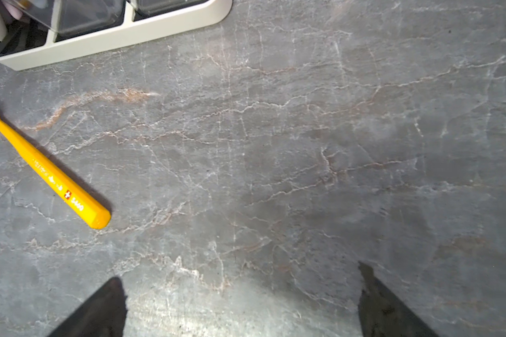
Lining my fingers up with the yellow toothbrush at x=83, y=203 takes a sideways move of 11.3 cm to the left.
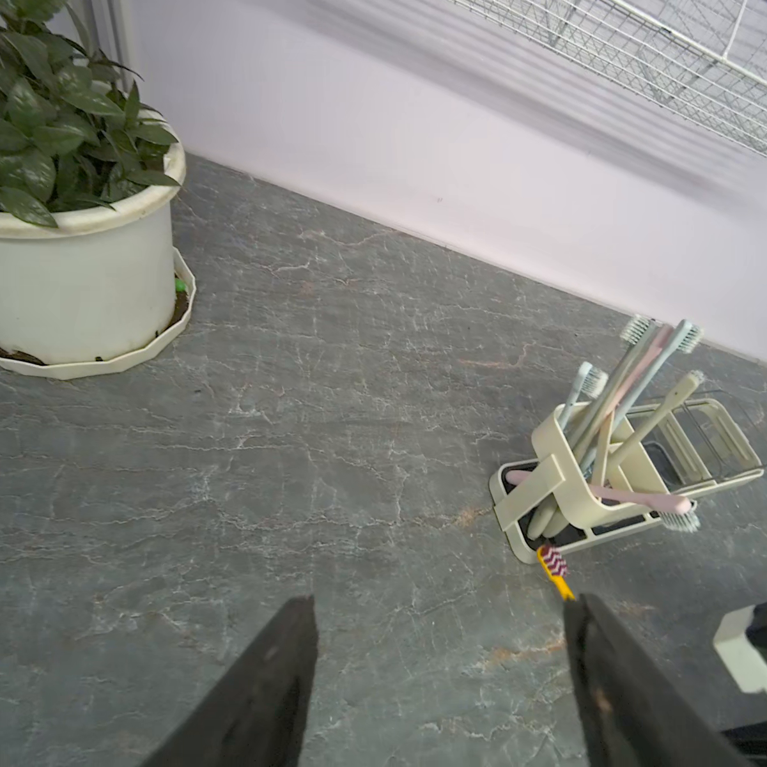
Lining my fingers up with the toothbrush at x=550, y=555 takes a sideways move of 9.7 cm to the right.
